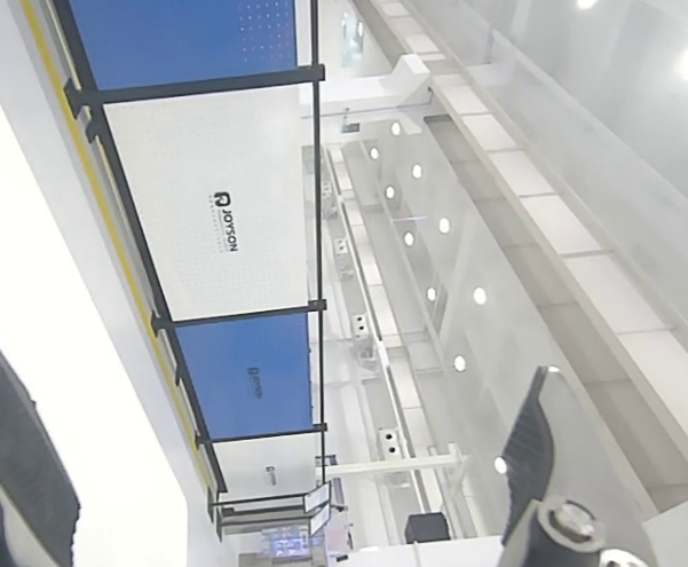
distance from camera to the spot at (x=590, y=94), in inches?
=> 156.9 in.
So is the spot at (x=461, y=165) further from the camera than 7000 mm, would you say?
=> No.
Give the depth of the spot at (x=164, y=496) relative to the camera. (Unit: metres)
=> 0.741 m.
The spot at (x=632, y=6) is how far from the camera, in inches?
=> 141.0 in.
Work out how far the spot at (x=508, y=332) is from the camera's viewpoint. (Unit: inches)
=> 183.6 in.
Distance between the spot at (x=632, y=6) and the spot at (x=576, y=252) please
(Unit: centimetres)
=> 153.4 cm.
